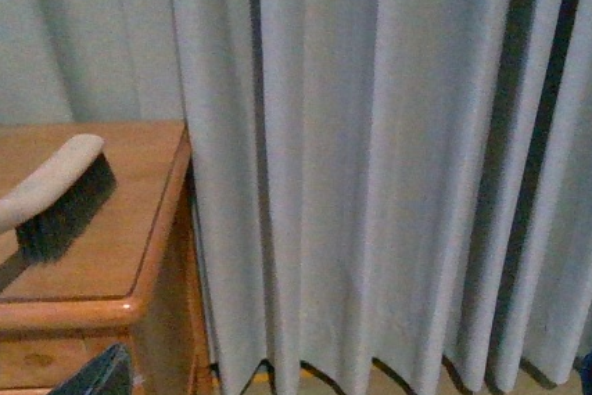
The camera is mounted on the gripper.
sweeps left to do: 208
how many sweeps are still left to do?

208 sweeps

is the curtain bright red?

no, it's a pale grey colour.

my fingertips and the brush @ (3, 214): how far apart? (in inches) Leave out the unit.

14.4

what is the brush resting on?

the wooden cabinet

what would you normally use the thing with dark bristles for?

it's normally used for sweeping dust and crumbs off surfaces.

